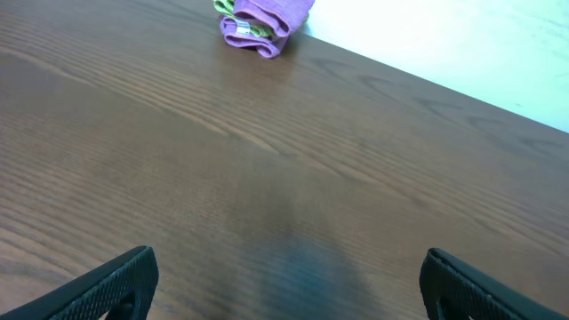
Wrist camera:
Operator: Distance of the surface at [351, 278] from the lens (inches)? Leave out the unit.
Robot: 9.6
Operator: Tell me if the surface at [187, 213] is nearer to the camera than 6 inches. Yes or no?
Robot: No.
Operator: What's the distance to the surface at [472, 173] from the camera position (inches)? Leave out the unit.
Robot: 15.6
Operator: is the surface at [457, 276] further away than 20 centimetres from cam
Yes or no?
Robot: No.
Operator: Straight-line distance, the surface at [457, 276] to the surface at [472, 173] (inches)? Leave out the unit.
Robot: 15.1
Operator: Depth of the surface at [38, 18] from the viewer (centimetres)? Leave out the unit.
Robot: 38.1
